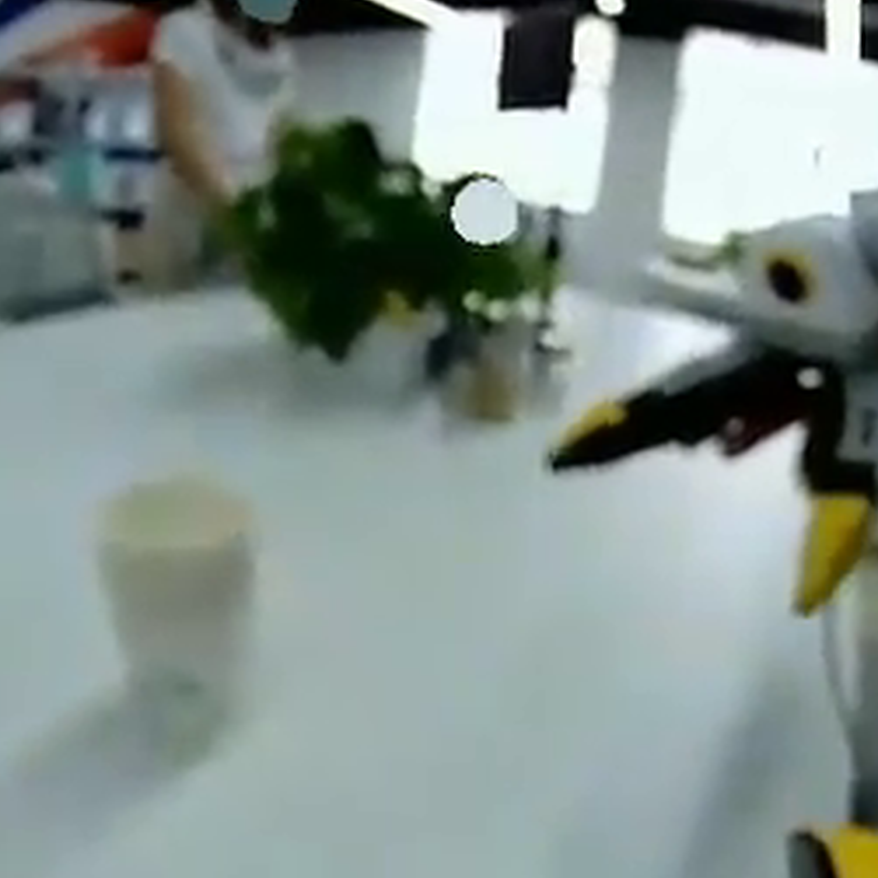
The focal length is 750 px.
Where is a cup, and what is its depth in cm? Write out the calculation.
Position in the image: (176, 543)
Edges: (110, 612), (250, 612)
Span in the image = 250 - 110 = 140 px
Actual span: about 6.4 cm
Depth = focal length * actual span / span in the image = 750 * 6.4 / 140 = 34.3 cm
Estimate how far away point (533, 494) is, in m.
0.66
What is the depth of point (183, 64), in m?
1.25
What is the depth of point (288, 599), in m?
0.47
